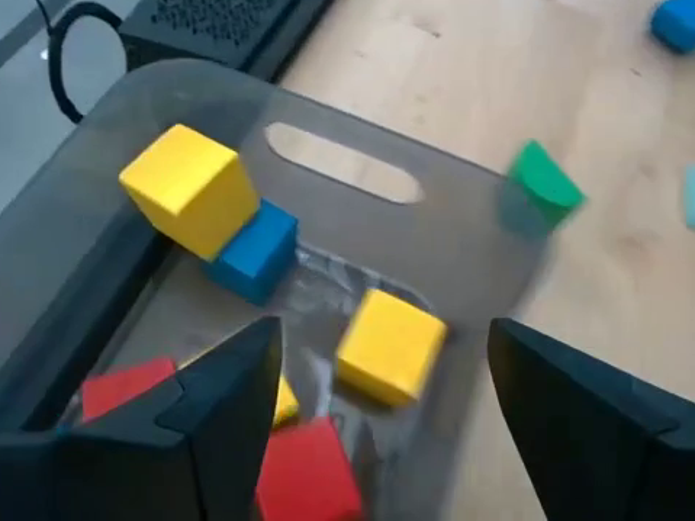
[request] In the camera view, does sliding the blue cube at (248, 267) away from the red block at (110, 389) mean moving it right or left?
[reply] right
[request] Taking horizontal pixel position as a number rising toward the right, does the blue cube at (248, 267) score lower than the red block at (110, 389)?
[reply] no
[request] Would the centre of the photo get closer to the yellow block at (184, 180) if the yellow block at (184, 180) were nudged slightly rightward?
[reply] yes
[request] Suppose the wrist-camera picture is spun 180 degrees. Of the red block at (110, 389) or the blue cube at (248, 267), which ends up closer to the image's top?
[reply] the red block
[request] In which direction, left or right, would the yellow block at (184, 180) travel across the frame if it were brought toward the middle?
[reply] right
